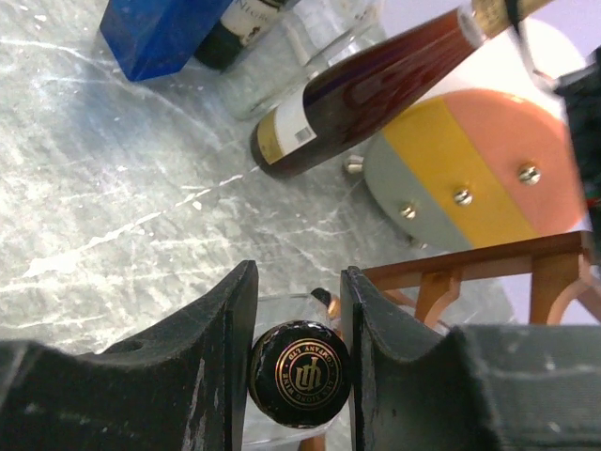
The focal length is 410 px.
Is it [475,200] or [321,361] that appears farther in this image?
[475,200]

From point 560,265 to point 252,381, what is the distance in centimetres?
27.9

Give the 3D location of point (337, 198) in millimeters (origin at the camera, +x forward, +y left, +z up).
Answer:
(520, -48, 34)

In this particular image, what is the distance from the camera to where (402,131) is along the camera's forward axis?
43.1cm

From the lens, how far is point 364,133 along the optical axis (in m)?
0.365

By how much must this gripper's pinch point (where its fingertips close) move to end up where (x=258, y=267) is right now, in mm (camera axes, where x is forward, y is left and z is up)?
(281, 44, -26)

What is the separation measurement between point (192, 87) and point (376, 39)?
1.161ft

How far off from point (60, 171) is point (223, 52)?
0.194 m

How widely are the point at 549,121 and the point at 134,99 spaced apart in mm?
384

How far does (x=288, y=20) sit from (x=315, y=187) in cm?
20.1

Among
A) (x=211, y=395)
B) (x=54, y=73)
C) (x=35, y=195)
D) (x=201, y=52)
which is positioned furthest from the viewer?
(x=201, y=52)

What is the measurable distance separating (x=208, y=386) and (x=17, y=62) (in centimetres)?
37.2

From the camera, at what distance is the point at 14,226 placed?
0.313 metres

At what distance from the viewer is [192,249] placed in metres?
0.391

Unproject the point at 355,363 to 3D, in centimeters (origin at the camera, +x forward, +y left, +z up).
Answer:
(10.2, -1.4, -3.5)

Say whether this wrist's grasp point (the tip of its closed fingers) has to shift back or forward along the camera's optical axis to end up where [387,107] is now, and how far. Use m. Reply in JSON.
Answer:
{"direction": "forward", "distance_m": 0.184}

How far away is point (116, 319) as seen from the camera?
0.340 m

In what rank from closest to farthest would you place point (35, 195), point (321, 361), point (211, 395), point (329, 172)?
point (211, 395), point (321, 361), point (35, 195), point (329, 172)

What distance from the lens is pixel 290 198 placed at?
1.559 feet

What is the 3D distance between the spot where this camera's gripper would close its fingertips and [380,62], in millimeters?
230

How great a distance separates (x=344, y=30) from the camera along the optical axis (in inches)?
12.65

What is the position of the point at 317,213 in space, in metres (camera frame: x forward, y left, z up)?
(0.494, -0.022, 0.014)

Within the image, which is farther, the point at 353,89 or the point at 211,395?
the point at 353,89

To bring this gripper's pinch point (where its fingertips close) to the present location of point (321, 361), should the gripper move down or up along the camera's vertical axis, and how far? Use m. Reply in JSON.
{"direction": "down", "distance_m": 0.020}

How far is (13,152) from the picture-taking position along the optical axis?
323 millimetres

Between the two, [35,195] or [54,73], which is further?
[54,73]

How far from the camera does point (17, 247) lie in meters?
0.311
